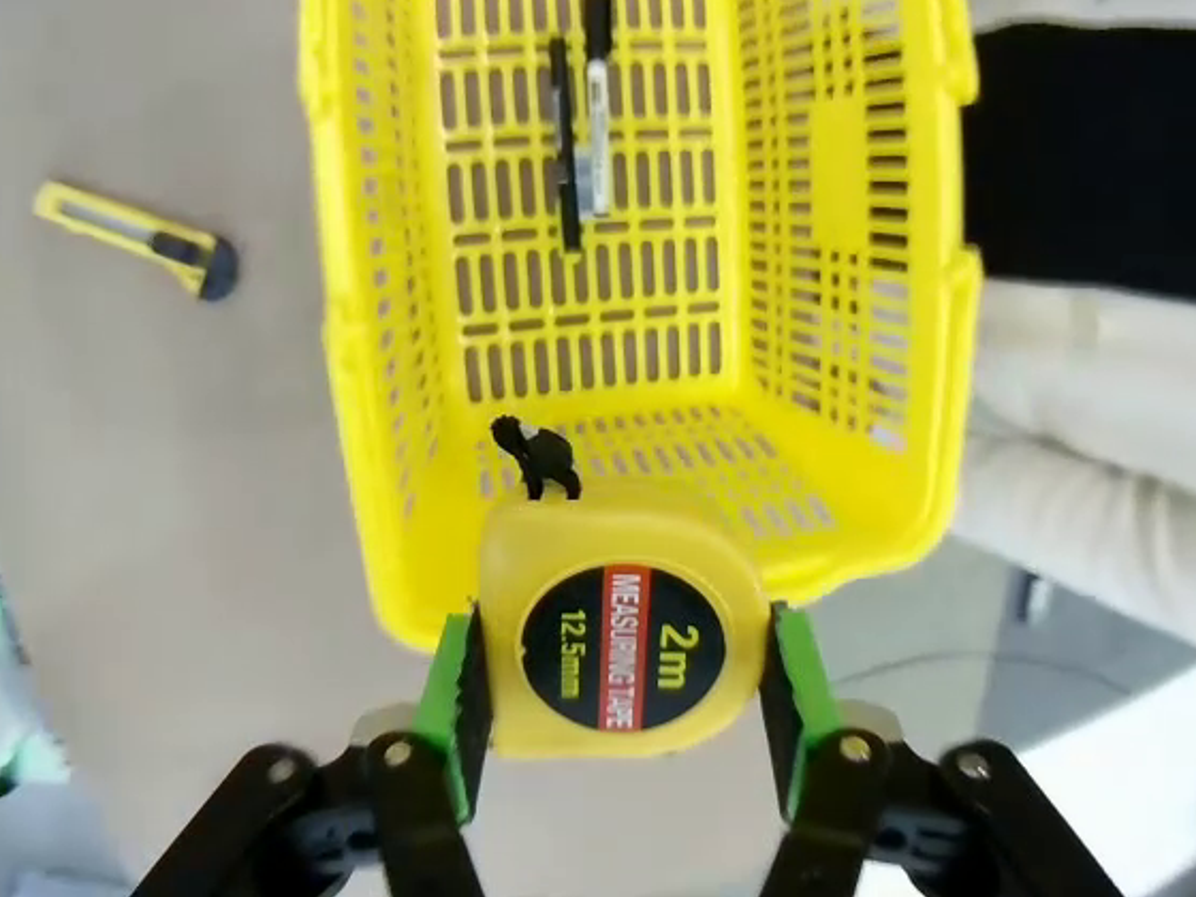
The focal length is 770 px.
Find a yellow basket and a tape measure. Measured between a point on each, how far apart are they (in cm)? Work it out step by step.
Yellow basket: pixel (752, 336), depth ≈ 46.9 cm
Tape measure: pixel (624, 605), depth ≈ 12.7 cm
Difference in the image plane ≈ 11.2 cm
Depth difference = 46.9 - 12.7 = 34.2 cm
Total distance = √(difference in the image plane² + depth difference²) = √(11.2² + 34.2²) = 36.0 cm
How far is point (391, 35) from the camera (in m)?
0.33
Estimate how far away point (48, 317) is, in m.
0.39
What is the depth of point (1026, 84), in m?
0.35
